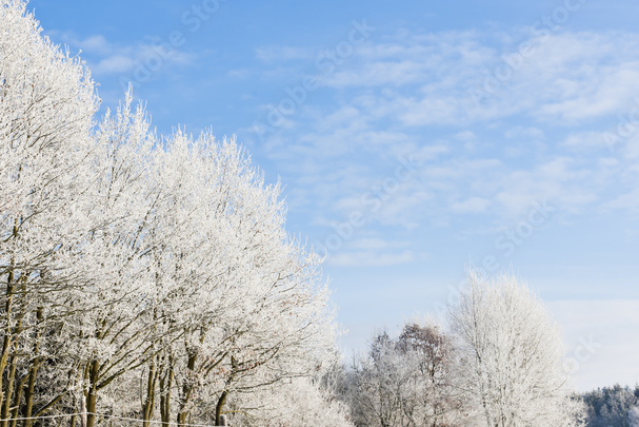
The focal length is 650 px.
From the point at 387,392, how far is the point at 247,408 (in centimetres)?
1960

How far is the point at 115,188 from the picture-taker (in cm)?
1735

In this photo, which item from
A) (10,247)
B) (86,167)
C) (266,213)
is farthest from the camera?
(266,213)

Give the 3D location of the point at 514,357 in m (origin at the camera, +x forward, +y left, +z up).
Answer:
(34.82, -10.02, -7.53)

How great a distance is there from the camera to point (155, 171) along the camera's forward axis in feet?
63.9

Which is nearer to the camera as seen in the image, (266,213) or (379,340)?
(266,213)

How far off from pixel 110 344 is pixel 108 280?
139 inches

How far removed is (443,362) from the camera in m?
39.6

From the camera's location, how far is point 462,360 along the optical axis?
36.1 meters

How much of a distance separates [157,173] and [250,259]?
396 cm

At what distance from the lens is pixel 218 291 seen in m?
18.9

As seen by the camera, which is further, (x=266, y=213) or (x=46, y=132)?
(x=266, y=213)

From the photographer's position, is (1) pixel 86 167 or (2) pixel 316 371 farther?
(2) pixel 316 371

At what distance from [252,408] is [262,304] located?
5.15 m

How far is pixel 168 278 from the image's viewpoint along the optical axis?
58.7 ft

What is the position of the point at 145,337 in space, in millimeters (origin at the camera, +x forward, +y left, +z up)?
(18508, 5110, -3659)

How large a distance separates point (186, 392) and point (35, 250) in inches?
417

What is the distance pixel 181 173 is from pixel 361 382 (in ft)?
91.4

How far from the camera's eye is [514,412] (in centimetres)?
3367

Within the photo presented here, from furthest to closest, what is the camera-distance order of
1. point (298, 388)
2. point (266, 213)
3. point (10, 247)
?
point (298, 388), point (266, 213), point (10, 247)

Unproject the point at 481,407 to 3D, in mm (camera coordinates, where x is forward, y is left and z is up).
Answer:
(34125, -8260, -9993)

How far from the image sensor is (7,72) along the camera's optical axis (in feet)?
47.6

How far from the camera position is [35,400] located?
2287 centimetres
